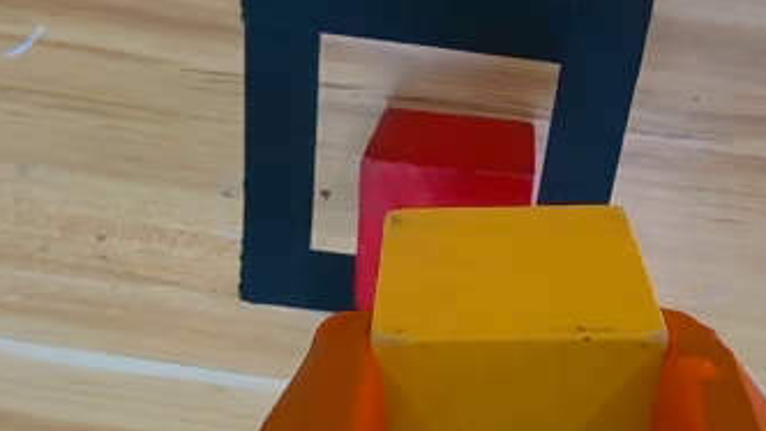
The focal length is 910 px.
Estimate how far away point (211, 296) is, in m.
0.271
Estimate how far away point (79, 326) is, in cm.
27.9
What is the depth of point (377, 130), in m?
0.227
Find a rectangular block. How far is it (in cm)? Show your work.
Location: (517, 326)
Edges: (387, 377), (659, 368)
Span in the image = sqrt((659 - 387)^2 + (377 - 368)^2) = 272 px
True span: about 3.9 cm
Depth = focal length * true span / span in the image = 910 * 3.9 / 272 = 13.0 cm
